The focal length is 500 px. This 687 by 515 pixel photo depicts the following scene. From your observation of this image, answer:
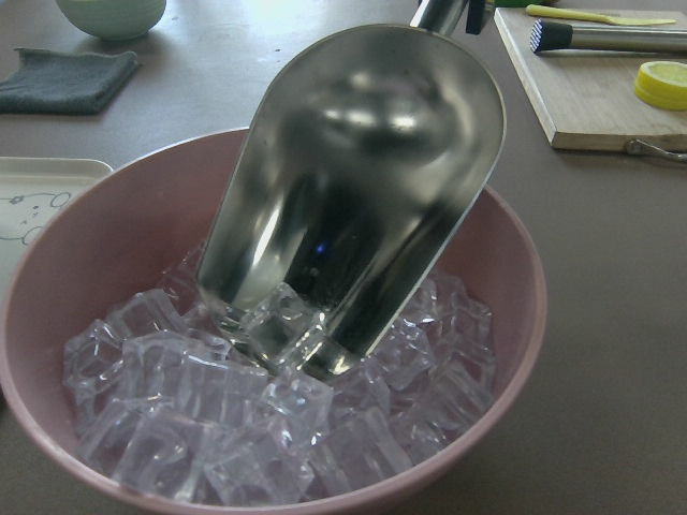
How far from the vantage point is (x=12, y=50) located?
0.592 metres

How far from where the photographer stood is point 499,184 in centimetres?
39.4

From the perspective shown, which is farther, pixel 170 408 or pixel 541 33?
pixel 541 33

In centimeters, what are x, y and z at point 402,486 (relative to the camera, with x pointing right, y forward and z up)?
(1.5, 13.2, -6.0)

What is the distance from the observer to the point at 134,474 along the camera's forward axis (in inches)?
5.75

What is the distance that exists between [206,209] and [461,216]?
0.142 m

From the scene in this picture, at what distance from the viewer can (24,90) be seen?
49.4 cm

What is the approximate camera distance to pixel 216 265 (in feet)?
0.687

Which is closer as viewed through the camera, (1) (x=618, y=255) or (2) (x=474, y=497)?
(2) (x=474, y=497)

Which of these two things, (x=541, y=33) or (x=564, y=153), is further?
(x=541, y=33)

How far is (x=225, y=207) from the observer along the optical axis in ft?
0.694

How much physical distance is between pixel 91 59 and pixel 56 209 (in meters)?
0.265

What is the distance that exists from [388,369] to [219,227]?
0.300ft

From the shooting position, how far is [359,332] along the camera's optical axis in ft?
0.644

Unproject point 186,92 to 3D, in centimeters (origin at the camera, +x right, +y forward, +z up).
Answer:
(-16.2, 51.3, 17.3)

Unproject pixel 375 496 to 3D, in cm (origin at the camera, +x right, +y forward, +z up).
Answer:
(0.8, 13.0, -6.1)

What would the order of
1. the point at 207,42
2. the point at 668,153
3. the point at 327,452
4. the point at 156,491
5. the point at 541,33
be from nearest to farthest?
1. the point at 156,491
2. the point at 327,452
3. the point at 668,153
4. the point at 541,33
5. the point at 207,42

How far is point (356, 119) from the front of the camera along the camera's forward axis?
204 mm

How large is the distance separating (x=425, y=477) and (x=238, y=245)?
0.118 meters

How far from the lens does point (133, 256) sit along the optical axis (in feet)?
0.810

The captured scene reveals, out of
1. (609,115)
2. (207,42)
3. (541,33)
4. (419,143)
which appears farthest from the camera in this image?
(207,42)

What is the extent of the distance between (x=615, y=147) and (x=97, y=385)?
0.423 meters

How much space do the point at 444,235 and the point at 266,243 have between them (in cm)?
7.2
